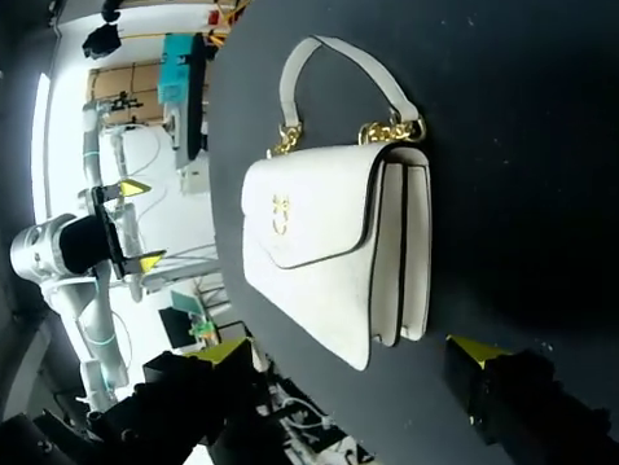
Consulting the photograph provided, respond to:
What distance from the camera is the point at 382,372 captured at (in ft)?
0.732

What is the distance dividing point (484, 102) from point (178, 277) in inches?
78.04

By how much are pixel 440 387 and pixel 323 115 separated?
0.253 m

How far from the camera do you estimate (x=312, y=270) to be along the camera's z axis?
0.592 feet

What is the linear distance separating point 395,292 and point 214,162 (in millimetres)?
624

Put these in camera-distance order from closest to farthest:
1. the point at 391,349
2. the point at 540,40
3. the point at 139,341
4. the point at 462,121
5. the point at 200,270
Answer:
the point at 540,40 → the point at 462,121 → the point at 391,349 → the point at 200,270 → the point at 139,341

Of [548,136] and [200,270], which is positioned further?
[200,270]

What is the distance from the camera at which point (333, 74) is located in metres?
0.215

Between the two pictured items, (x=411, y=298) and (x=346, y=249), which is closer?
(x=346, y=249)

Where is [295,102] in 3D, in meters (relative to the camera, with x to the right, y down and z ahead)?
(-0.018, -0.141, 0.276)

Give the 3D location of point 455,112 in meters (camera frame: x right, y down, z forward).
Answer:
(0.080, -0.070, 0.128)

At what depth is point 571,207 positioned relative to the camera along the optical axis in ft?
0.268

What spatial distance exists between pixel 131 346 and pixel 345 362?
3652 mm

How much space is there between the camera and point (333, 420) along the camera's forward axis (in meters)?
0.340

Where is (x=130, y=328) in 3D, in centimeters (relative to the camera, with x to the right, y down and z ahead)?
(-228.8, 115.1, 273.9)

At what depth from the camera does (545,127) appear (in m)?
0.086

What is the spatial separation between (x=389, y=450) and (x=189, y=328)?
3341 millimetres

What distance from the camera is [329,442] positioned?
114.1cm

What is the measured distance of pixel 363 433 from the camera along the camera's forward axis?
27.4 centimetres

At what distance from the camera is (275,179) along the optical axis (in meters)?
0.215

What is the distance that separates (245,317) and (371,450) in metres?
0.447

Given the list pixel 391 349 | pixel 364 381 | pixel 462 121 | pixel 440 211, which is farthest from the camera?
pixel 364 381

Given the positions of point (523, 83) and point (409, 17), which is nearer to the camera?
point (523, 83)
